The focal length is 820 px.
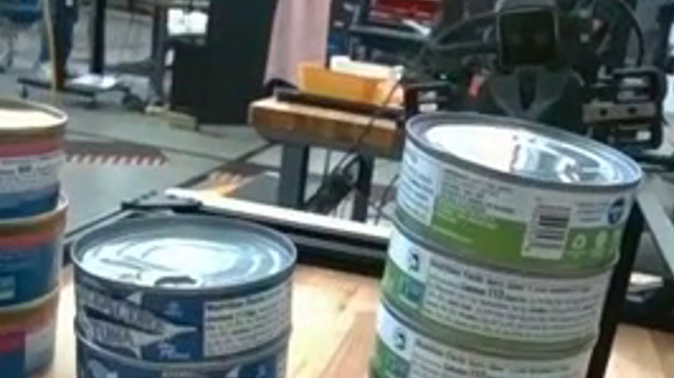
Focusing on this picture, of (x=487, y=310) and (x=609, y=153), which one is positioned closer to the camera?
(x=487, y=310)

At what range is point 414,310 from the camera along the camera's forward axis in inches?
10.65

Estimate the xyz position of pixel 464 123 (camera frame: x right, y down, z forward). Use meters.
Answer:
(0.047, -0.023, 0.298)

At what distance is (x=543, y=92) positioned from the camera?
545 mm

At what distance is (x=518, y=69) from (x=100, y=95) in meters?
5.389

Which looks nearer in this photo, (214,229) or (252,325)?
(252,325)

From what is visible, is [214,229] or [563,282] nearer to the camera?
[563,282]

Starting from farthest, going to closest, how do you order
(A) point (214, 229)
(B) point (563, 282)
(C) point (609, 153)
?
1. (A) point (214, 229)
2. (C) point (609, 153)
3. (B) point (563, 282)

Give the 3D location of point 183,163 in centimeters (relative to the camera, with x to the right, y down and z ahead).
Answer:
(-82.0, -12.5, 469.7)

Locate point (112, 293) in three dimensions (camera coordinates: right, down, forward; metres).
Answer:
(-0.077, 0.037, 0.297)

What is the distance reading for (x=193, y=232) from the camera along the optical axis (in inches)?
14.12

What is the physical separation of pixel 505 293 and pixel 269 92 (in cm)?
184.0

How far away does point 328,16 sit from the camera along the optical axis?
18.878 feet

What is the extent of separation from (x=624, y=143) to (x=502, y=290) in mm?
342

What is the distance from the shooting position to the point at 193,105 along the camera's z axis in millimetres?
5750

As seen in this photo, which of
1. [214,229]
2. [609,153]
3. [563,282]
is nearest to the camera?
[563,282]

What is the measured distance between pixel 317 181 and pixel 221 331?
7.303ft

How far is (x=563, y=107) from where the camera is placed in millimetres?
543

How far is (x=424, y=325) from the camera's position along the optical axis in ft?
0.881

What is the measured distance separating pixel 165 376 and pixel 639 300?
53.4cm

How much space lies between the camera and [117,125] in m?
5.388

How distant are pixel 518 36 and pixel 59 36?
17.075 feet

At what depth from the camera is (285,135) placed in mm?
1877
